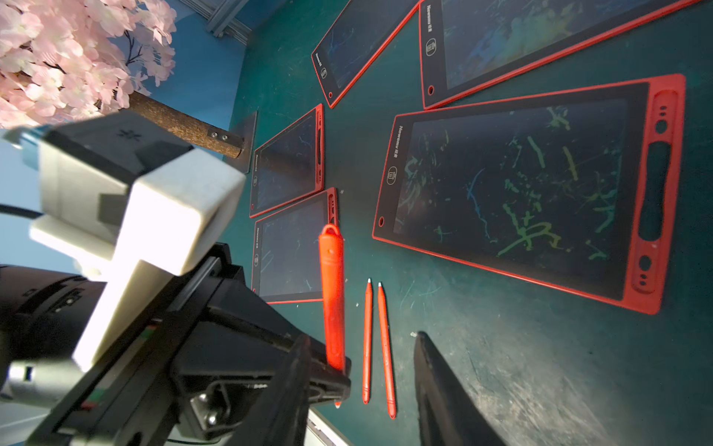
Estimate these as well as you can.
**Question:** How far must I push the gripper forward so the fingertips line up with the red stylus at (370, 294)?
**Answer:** about 15.4 centimeters

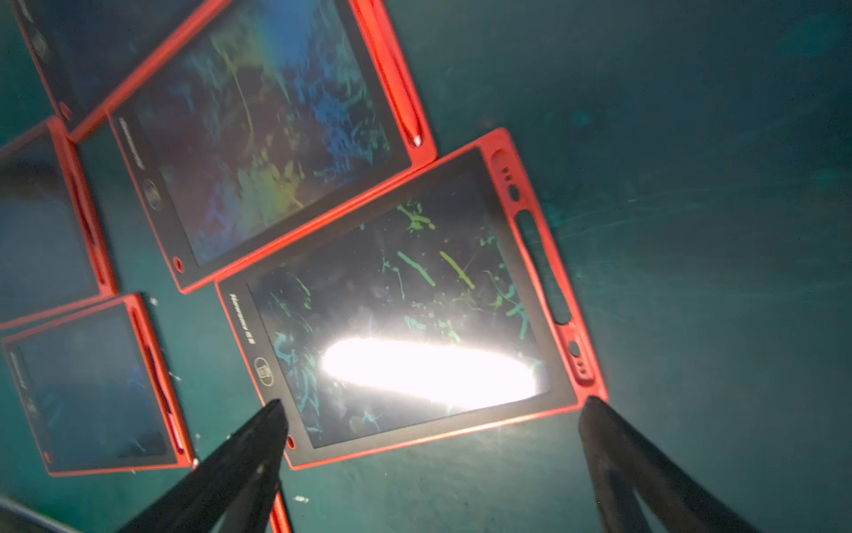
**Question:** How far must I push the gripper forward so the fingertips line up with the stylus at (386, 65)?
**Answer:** about 13.2 centimeters

